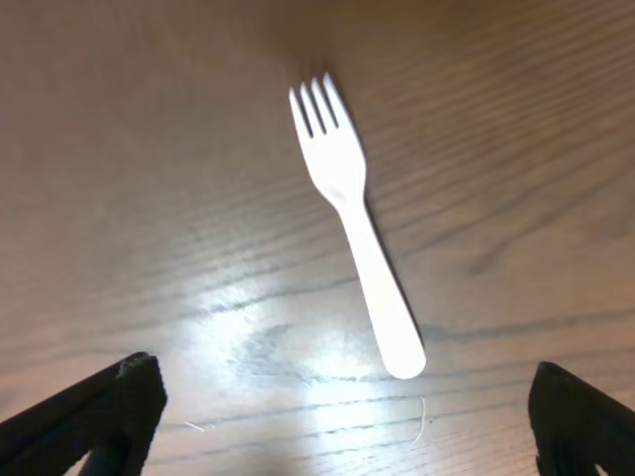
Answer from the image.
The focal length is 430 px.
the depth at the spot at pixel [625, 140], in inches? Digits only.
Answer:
7.6
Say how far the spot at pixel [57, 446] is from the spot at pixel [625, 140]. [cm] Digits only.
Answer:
23.7
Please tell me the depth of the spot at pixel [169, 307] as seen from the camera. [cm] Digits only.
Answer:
22.5
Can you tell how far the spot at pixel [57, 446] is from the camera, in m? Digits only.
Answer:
0.066
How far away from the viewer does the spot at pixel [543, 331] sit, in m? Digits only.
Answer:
0.227
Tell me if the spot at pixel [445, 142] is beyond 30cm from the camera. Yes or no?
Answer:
no
